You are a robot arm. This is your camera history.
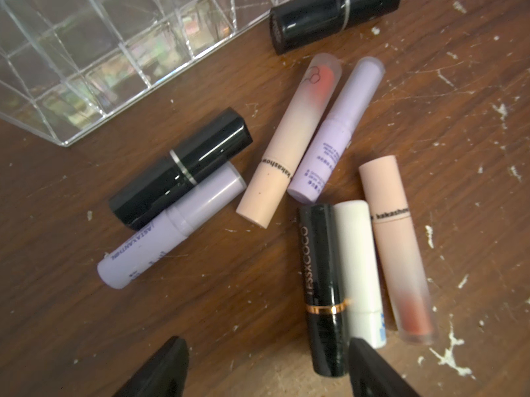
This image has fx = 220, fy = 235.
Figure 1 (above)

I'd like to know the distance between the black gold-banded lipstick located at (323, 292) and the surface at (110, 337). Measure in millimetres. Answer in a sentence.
The vector from the black gold-banded lipstick located at (323, 292) to the surface at (110, 337) has a length of 116 mm.
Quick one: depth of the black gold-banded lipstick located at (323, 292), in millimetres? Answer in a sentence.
The black gold-banded lipstick located at (323, 292) lies at roughly 108 mm from the camera.
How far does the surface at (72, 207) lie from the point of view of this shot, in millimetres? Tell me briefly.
The depth at the surface at (72, 207) is 125 mm.
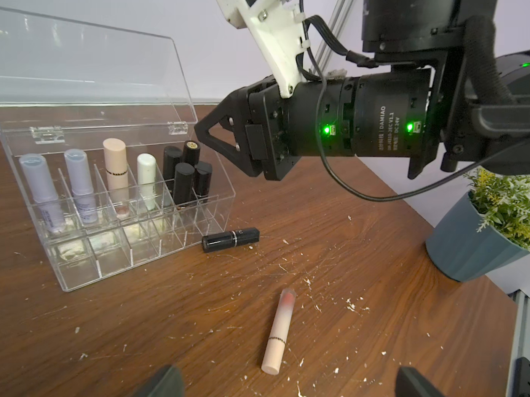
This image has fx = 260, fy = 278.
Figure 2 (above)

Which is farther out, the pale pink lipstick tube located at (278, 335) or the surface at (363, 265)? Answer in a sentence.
Of the pale pink lipstick tube located at (278, 335) and the surface at (363, 265), the one with the larger depth is the surface at (363, 265).
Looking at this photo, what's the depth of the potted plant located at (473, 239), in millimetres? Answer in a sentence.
The potted plant located at (473, 239) sits 392 mm from the camera.
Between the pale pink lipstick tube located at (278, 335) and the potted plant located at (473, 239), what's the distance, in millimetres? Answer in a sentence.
The estimated distance from the potted plant located at (473, 239) to the pale pink lipstick tube located at (278, 335) is 362 mm.
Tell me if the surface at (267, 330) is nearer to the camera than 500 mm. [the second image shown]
Yes.
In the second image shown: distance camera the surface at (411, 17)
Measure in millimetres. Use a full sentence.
The distance between the camera and the surface at (411, 17) comes out to 145 mm.
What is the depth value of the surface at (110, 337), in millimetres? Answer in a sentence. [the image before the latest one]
The camera sees the surface at (110, 337) at a depth of 116 mm.
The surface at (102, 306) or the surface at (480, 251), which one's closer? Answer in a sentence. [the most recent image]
Weighing the surface at (480, 251) against the surface at (102, 306) for camera distance, the nearer is the surface at (102, 306).
